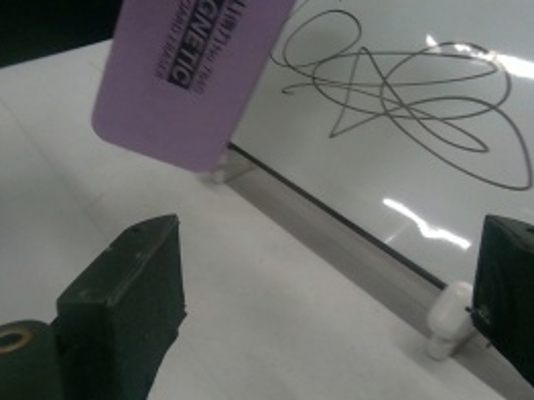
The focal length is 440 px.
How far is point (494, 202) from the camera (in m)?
0.170
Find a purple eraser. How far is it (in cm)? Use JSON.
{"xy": [199, 23], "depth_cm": 13.9}
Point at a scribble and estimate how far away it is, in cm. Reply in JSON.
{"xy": [366, 80], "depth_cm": 21.4}
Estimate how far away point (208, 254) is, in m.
0.240
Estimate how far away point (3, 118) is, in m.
0.374
